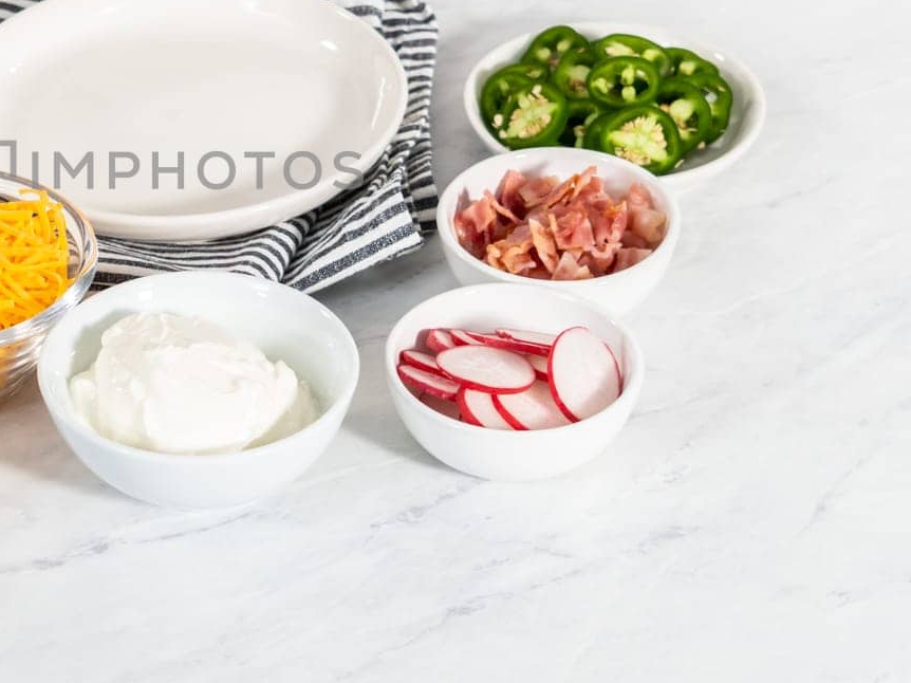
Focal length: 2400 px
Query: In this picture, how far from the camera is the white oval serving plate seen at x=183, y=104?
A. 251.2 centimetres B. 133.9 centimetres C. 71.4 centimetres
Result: B
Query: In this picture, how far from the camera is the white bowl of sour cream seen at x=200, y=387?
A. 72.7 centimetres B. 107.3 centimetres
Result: B
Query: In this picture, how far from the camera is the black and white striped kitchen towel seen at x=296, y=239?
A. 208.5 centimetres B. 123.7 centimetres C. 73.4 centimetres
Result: B
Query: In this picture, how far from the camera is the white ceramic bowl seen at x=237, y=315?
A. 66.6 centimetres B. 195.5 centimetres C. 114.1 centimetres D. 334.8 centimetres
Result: C
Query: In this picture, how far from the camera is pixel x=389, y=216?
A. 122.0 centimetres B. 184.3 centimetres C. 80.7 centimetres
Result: A
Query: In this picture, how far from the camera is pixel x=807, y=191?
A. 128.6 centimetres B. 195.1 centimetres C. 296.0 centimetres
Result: A
